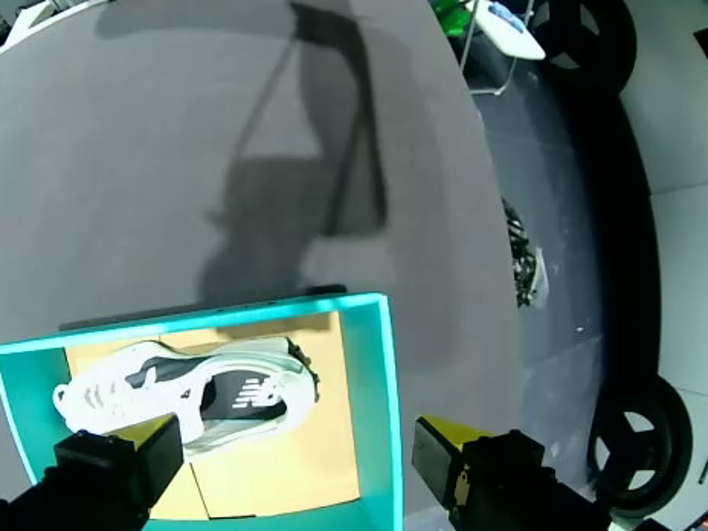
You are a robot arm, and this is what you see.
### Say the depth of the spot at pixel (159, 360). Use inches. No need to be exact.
10

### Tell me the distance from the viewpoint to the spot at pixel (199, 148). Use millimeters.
349

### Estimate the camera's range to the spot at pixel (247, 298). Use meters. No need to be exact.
0.35

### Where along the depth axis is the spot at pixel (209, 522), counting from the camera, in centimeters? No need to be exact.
29

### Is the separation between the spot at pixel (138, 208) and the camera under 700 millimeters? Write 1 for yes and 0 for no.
1

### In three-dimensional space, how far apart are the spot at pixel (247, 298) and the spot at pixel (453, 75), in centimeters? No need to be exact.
49

